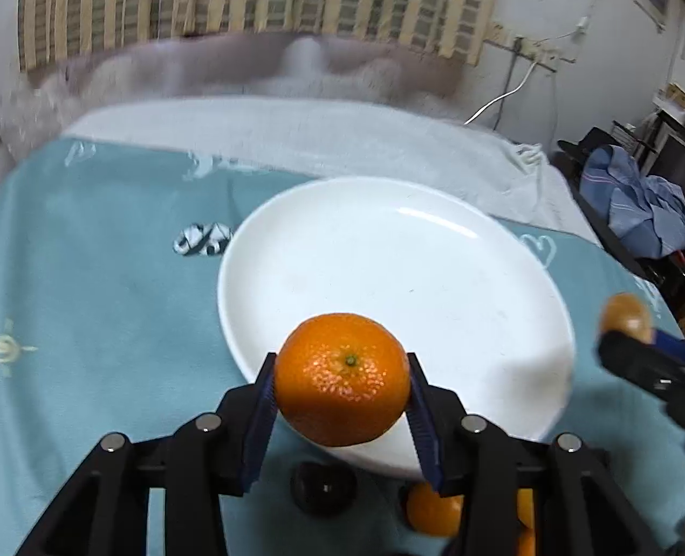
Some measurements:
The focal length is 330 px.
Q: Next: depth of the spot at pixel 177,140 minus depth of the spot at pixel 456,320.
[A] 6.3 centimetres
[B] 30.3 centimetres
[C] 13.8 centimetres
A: [C] 13.8 centimetres
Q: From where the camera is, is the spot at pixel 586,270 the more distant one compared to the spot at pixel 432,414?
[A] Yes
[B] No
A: [A] Yes
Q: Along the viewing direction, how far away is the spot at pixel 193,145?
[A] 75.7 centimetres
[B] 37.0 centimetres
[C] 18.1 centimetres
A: [B] 37.0 centimetres
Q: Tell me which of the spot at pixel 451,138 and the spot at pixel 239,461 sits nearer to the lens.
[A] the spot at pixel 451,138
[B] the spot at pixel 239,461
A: [B] the spot at pixel 239,461
